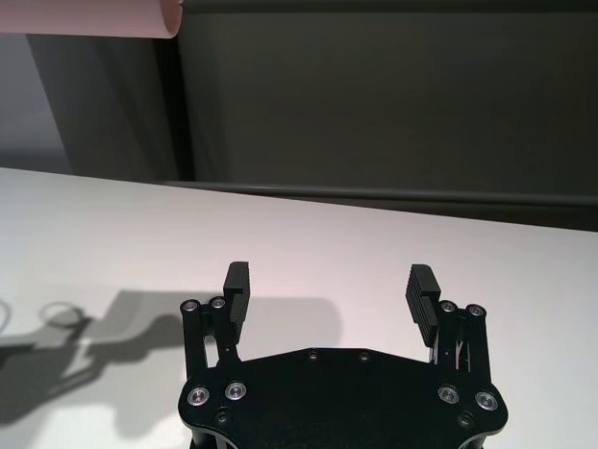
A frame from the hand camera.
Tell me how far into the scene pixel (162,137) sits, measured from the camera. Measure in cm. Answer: approx. 94.8 cm
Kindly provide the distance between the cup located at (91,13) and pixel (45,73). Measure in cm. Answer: approx. 50.7 cm
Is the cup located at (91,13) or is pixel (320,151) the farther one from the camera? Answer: pixel (320,151)
